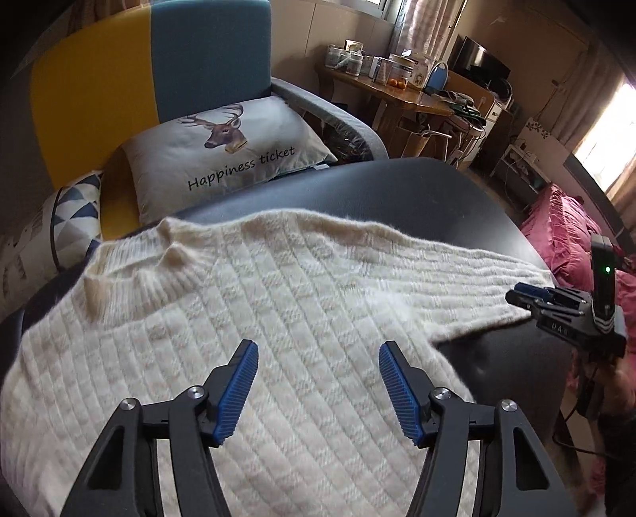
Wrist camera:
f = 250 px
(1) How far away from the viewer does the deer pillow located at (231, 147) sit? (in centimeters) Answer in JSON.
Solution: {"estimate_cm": 48.8}
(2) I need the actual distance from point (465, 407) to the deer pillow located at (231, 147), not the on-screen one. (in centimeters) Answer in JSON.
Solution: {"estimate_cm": 60.5}
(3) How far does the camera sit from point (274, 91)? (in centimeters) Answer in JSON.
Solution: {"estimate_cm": 62.0}
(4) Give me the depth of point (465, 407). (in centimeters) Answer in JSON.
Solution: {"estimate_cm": 6.5}
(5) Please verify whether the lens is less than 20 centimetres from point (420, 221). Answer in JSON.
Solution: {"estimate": false}
